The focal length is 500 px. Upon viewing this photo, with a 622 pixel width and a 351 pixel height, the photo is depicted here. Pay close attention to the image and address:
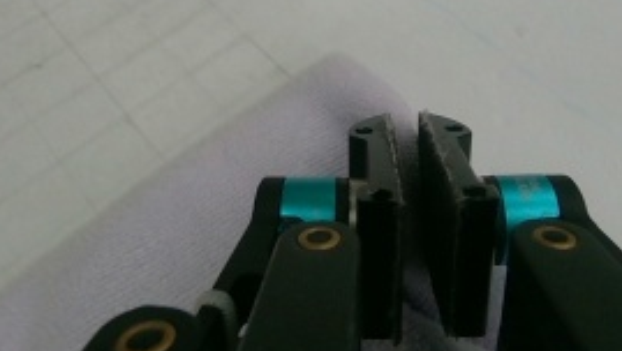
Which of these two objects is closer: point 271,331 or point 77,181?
point 271,331

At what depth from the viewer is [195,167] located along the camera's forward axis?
154mm

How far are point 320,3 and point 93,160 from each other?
0.09 meters

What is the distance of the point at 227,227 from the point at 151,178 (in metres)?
0.04

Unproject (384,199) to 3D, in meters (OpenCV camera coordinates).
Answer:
(0.012, 0.004, 0.080)

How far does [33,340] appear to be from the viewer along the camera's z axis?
0.454ft

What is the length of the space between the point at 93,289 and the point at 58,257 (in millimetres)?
23

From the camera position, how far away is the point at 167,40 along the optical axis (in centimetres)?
17.6

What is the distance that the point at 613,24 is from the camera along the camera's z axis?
167 mm

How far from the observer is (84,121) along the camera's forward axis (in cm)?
16.5

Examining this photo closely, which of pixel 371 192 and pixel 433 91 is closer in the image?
pixel 371 192

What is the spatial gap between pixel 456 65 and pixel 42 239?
137 millimetres

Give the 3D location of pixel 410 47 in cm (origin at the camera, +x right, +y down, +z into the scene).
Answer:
(3.4, -4.4, 16.8)

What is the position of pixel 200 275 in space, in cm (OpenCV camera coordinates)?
(-2.6, 2.4, 12.4)

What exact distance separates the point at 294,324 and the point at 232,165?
9.5 centimetres

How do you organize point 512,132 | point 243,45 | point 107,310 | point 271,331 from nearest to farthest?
point 271,331, point 107,310, point 512,132, point 243,45

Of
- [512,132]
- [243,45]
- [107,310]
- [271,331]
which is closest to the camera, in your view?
[271,331]

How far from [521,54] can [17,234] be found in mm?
166

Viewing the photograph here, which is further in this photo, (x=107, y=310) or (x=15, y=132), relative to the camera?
(x=15, y=132)

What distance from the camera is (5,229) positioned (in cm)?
15.2

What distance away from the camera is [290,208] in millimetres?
86

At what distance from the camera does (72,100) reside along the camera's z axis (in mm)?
169

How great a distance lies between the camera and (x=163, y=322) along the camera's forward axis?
0.201 feet
